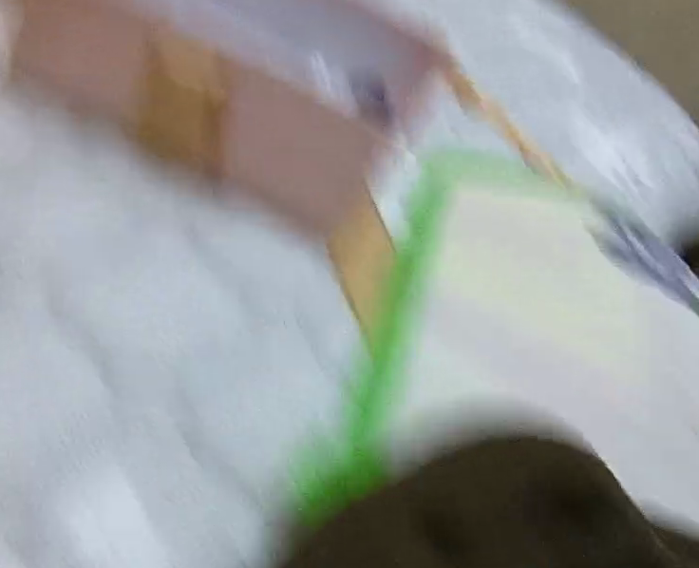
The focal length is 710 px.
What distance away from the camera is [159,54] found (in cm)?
29.2

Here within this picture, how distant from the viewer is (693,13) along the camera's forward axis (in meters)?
1.142

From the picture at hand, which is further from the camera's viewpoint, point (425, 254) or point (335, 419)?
point (425, 254)

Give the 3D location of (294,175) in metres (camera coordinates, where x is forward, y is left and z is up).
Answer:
(0.311, 0.024, 0.048)

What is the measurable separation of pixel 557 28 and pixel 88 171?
95.7cm

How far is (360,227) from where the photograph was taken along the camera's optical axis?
340 millimetres

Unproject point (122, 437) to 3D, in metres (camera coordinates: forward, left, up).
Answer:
(0.204, 0.069, -0.044)

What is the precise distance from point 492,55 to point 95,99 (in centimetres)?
51.6

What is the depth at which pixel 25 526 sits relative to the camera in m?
0.169

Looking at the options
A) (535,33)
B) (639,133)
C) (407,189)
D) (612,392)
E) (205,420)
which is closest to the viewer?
(205,420)

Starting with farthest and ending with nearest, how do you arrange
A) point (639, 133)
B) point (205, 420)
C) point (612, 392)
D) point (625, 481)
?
point (639, 133) → point (612, 392) → point (625, 481) → point (205, 420)

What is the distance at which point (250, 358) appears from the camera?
0.249 metres

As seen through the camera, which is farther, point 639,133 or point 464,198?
point 639,133

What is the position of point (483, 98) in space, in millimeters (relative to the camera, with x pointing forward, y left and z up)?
(587, -110, 161)

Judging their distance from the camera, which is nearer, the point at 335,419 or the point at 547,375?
the point at 335,419

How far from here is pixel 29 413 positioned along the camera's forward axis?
195mm

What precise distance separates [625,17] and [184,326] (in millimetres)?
1224

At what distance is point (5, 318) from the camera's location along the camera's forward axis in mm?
215

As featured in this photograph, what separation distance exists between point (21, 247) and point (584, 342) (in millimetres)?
265

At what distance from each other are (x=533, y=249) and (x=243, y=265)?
18.3 centimetres

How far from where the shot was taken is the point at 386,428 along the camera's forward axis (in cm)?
24.3

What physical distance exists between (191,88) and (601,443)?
23.8 centimetres

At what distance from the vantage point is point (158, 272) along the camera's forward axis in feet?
0.860
